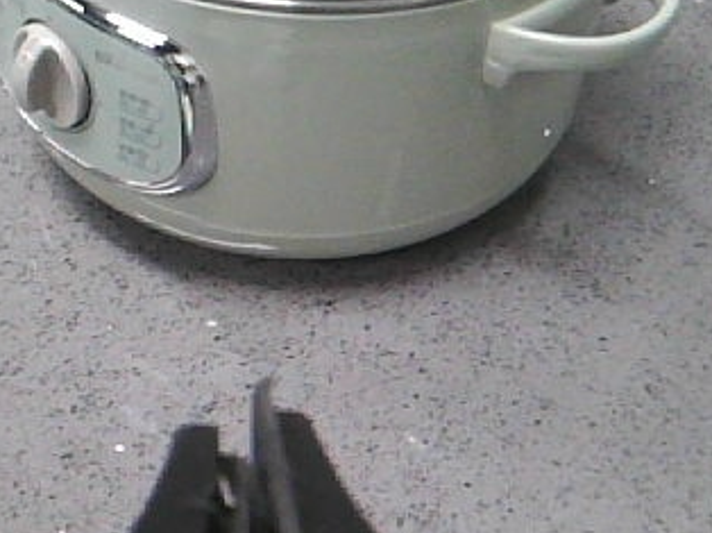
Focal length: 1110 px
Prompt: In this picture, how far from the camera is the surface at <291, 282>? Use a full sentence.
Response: The z-distance from the camera to the surface at <291, 282> is 44 cm.

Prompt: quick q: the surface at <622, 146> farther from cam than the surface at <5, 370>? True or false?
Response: True.

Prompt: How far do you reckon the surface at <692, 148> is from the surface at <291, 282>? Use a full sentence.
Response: Between the surface at <692, 148> and the surface at <291, 282>, the distance is 20 cm.

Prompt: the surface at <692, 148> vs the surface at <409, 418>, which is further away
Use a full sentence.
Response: Looking at the surface at <692, 148> and the surface at <409, 418>, the one further back is the surface at <692, 148>.

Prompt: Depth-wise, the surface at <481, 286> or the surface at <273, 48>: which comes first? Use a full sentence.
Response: Between the surface at <481, 286> and the surface at <273, 48>, the one that comes first in depth is the surface at <273, 48>.

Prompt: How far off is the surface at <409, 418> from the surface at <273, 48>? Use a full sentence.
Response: The distance from the surface at <273, 48> to the surface at <409, 418> is 14 cm.

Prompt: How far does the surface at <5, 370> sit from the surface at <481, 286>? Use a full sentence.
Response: The surface at <481, 286> and the surface at <5, 370> sit about 19 cm from each other.

